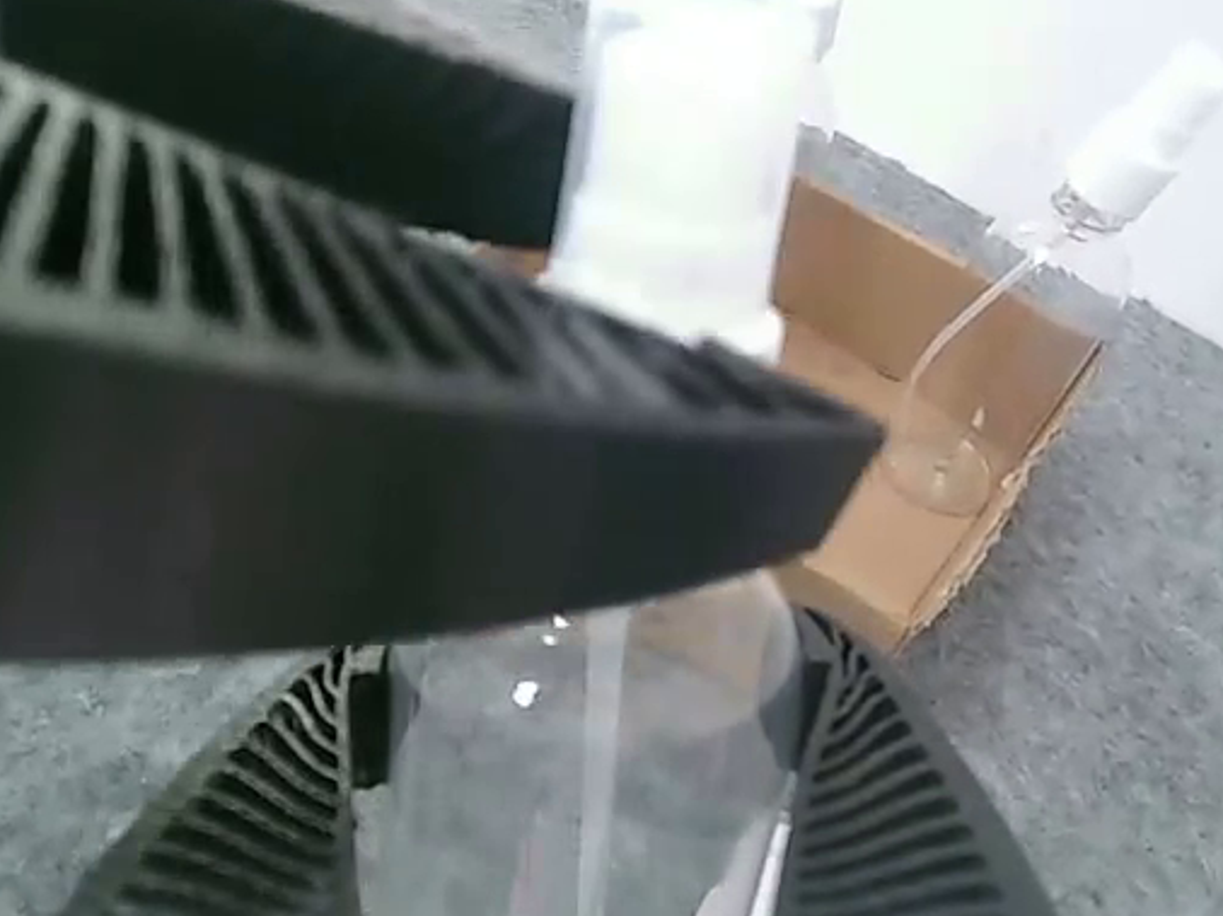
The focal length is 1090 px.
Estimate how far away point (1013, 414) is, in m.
0.346
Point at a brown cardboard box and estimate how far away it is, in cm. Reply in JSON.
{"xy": [861, 291], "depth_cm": 38.5}
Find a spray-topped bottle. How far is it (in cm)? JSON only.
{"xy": [965, 424], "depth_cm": 36.4}
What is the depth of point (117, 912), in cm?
7.6
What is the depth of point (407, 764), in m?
0.106
